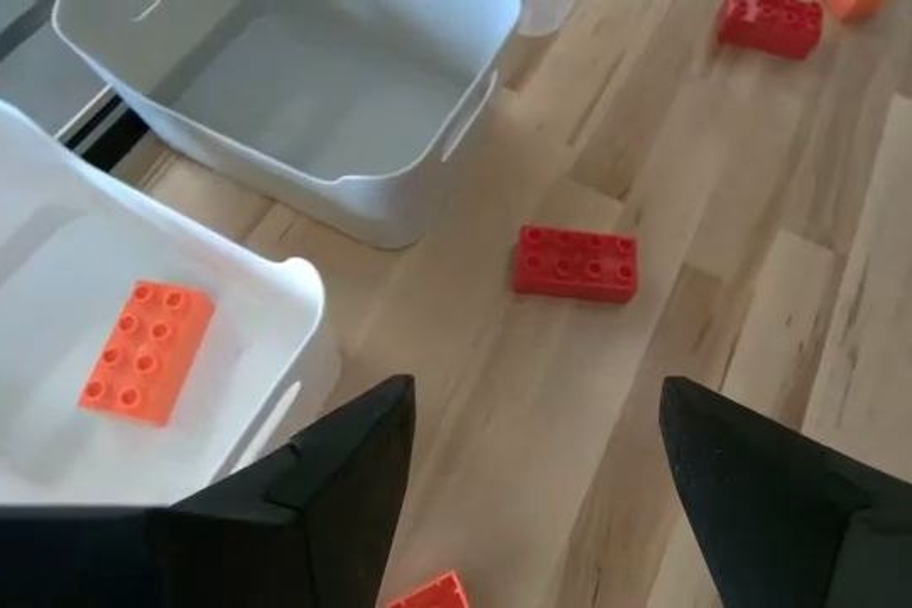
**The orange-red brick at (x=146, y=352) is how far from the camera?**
~0.245 metres

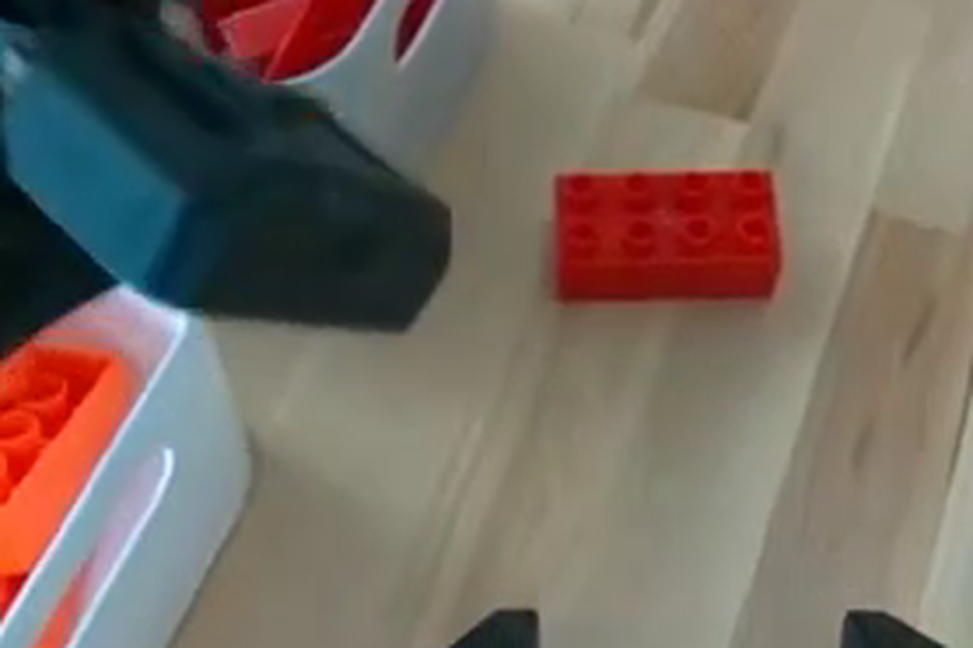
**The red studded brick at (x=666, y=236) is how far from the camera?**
~0.317 metres

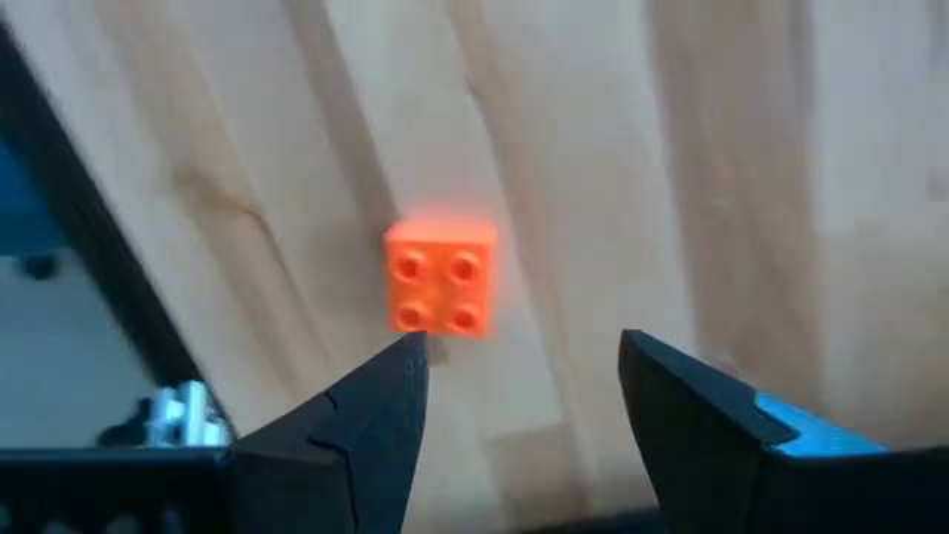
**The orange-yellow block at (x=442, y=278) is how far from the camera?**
~0.148 metres

